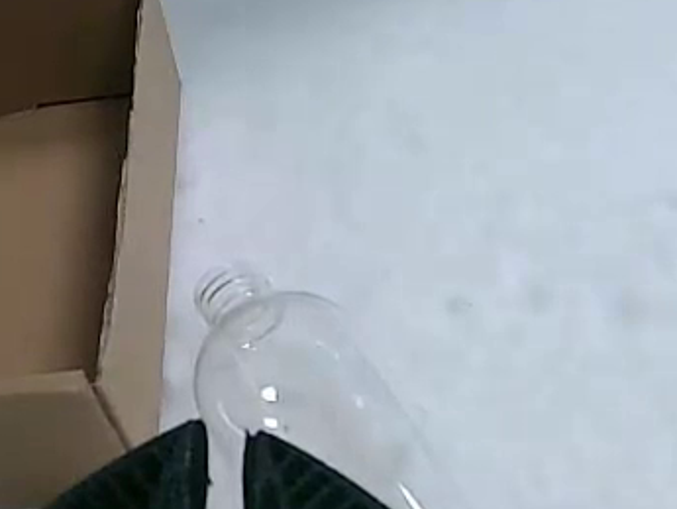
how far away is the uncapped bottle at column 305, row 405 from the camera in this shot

The camera is 22.7 cm from the uncapped bottle at column 305, row 405.

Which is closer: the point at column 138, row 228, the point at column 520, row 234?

Should be the point at column 138, row 228.

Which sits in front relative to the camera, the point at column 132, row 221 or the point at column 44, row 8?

The point at column 132, row 221 is closest.

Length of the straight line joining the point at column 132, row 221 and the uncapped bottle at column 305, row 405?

About 6.4 cm apart.

